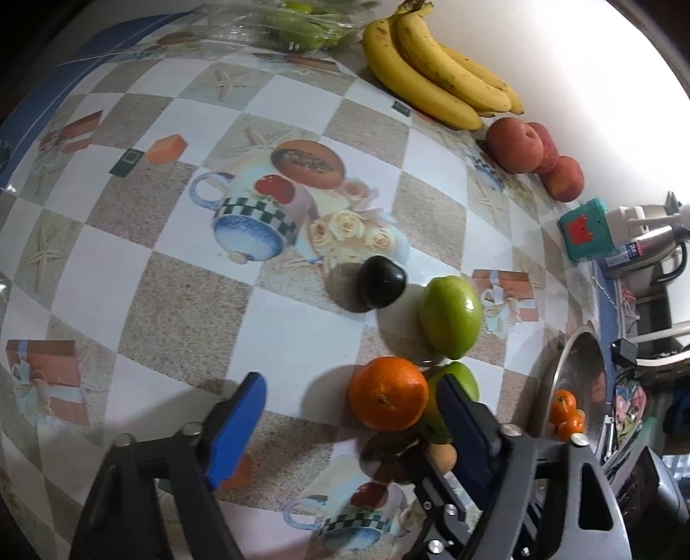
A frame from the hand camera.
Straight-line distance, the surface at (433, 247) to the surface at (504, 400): 0.144 metres.
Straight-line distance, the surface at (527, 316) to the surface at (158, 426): 0.303 metres.
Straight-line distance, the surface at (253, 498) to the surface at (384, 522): 0.091 metres.
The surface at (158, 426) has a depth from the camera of 0.104 metres.
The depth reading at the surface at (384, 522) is 0.135 metres.
